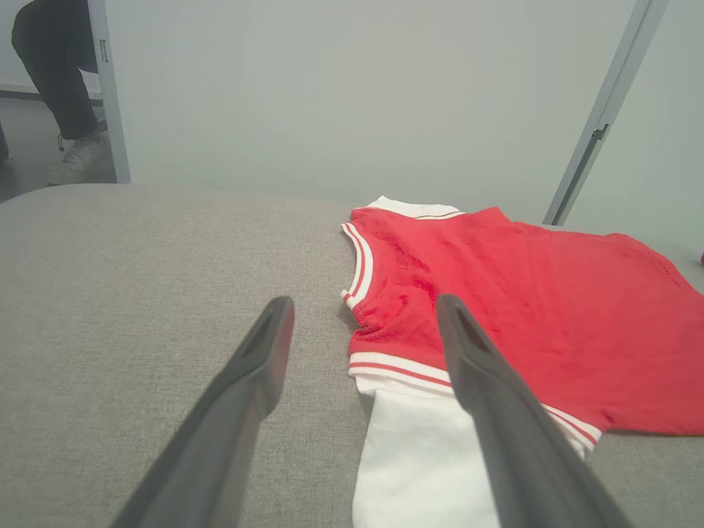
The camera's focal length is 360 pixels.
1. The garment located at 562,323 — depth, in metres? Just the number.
0.294
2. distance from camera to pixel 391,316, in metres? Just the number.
0.265
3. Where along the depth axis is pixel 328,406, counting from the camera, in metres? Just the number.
0.211
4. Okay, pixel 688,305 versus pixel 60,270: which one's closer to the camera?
pixel 60,270
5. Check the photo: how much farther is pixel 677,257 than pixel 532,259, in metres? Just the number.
0.122
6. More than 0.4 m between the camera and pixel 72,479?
nope
